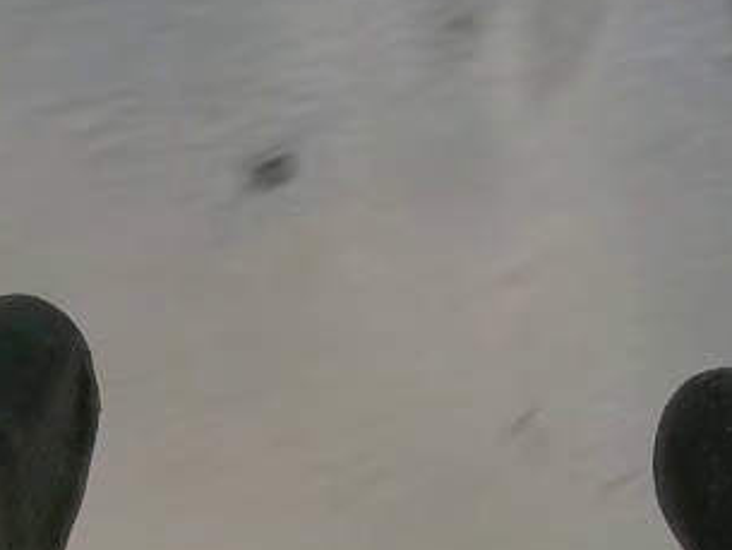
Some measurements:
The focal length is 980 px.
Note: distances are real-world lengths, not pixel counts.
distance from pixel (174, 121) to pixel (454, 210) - 5.3cm
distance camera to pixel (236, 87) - 16.7cm
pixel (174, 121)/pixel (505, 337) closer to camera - Pixel (174, 121)
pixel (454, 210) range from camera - 18.3cm
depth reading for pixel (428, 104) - 17.2cm
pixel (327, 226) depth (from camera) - 18.2cm
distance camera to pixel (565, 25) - 16.7cm
